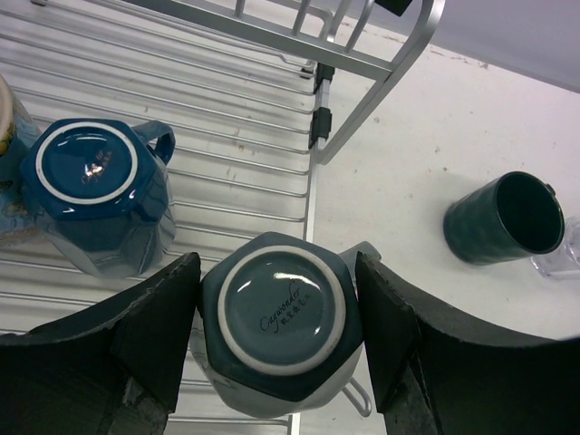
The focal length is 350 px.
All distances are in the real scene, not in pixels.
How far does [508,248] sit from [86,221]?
1.179 feet

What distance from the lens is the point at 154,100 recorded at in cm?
36.8

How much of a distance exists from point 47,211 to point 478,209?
0.365 metres

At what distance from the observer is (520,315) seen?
0.413 meters

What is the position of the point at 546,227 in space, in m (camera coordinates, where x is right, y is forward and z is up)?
(0.266, 0.371, -0.007)

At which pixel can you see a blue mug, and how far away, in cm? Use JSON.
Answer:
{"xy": [95, 190], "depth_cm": 17.4}

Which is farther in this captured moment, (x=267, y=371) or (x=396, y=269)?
(x=396, y=269)

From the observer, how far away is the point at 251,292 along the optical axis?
0.409 feet

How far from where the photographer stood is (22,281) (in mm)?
286

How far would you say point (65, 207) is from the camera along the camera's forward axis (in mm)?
169

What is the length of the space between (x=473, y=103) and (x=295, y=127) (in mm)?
280

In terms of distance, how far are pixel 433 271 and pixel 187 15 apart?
347mm

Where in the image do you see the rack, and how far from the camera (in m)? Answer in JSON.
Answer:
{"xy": [236, 136], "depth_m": 0.381}

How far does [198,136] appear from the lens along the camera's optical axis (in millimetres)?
369

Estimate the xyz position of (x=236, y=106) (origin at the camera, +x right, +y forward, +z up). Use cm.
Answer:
(-6.5, 39.3, 12.7)

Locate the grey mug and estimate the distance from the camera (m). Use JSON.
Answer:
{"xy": [282, 321], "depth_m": 0.123}

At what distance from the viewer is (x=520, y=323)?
0.409m

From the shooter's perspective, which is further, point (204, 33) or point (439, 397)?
point (204, 33)

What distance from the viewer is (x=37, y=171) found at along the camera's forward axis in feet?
0.551

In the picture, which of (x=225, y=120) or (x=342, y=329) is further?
(x=225, y=120)
